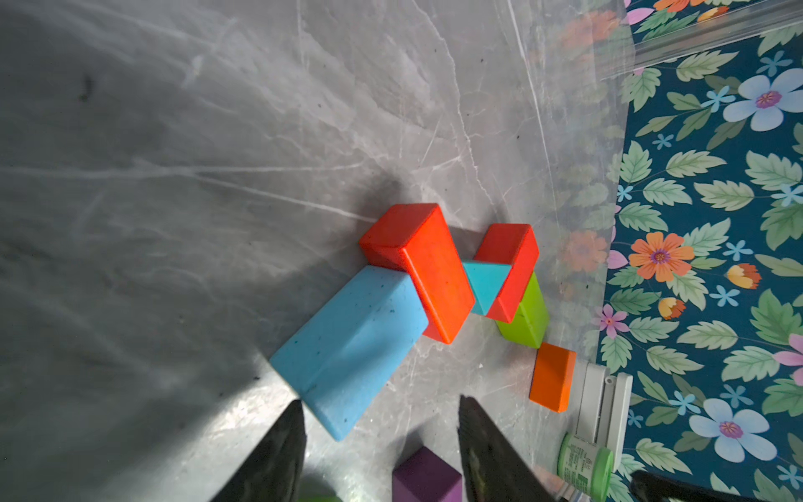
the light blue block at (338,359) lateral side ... left
